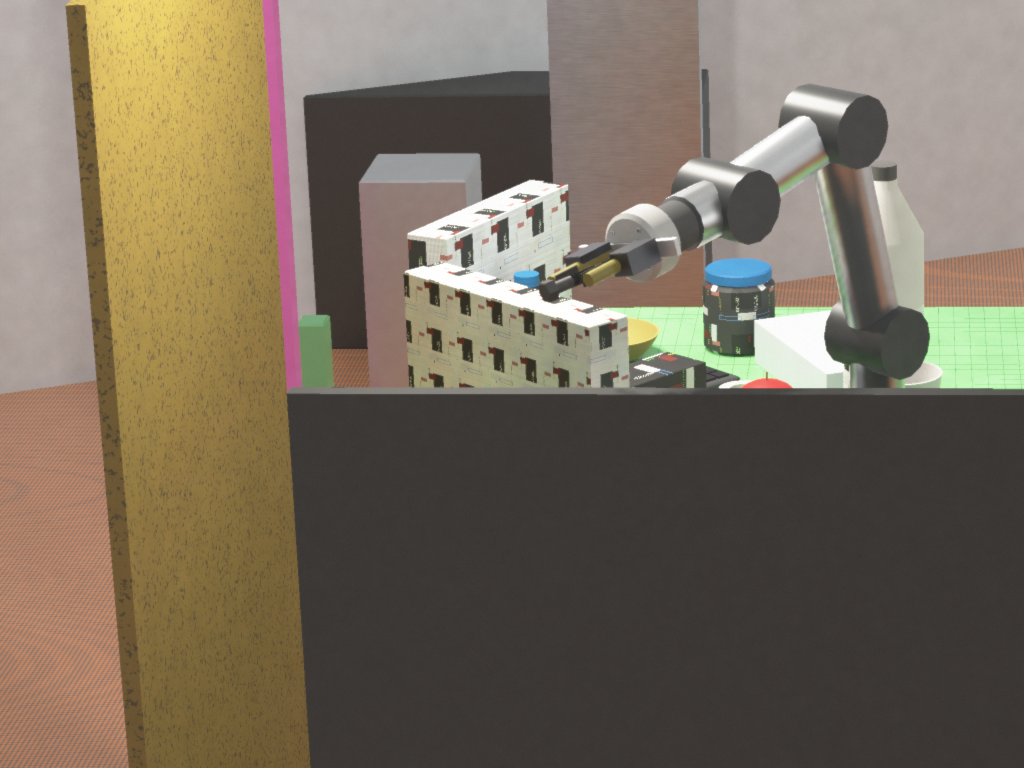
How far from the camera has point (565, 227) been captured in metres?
3.88

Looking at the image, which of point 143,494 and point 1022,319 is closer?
point 143,494

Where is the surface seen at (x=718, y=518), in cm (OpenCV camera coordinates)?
(19.8, 12.9, 305.7)

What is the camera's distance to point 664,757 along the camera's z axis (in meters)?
3.14

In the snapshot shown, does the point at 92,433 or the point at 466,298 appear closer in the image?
the point at 466,298

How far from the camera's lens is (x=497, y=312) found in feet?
11.06

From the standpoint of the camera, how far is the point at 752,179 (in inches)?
121.70

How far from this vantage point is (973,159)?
719.7 centimetres

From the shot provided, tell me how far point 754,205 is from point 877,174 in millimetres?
371

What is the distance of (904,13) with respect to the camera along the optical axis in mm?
7033

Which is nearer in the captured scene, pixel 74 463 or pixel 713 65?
pixel 74 463

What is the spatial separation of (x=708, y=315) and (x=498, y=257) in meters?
0.27

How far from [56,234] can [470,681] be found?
3531mm

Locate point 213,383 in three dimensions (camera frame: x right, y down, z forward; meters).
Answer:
(-0.348, -0.001, 3.718)

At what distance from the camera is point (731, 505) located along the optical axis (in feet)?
10.01

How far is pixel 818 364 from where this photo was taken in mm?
3621

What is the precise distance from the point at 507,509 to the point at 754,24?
3.97 metres
